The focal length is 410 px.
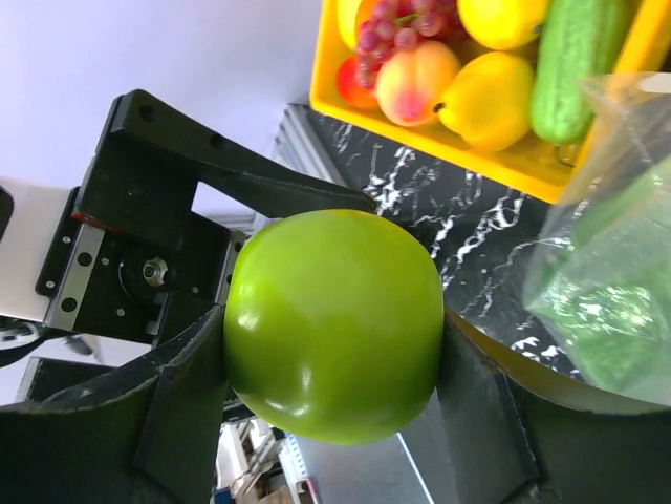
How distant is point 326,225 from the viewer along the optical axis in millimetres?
126

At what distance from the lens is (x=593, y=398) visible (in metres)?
0.065

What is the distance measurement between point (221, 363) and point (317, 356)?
28 millimetres

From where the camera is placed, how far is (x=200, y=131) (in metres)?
0.193

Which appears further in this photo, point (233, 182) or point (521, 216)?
point (521, 216)

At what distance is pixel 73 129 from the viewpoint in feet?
1.980

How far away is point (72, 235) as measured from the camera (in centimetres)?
17.9

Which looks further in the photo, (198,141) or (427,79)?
(427,79)

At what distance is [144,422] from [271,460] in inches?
39.05

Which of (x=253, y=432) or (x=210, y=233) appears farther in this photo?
(x=253, y=432)

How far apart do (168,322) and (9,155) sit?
59.5 centimetres

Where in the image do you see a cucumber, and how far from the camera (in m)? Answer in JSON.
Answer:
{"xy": [571, 63], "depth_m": 0.269}

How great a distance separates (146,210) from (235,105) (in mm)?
543

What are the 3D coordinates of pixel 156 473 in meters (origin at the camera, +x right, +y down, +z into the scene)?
(-0.033, 0.039, 0.072)

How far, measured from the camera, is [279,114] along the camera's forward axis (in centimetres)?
72.6

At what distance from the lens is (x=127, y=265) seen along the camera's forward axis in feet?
0.640

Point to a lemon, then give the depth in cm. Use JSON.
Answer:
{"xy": [489, 101], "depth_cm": 30.8}

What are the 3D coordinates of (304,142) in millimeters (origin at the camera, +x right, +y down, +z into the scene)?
(-57, -186, 670)

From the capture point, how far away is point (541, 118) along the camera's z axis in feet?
0.953
